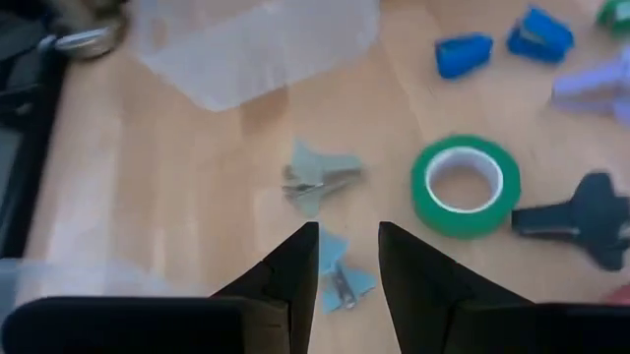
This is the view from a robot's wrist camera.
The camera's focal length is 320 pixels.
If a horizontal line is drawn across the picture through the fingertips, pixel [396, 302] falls below it.
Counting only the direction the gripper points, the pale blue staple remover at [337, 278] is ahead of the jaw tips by 7.7 cm.
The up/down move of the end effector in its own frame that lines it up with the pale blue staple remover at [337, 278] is 7.6 cm down.
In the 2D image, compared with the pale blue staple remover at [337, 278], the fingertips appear higher.
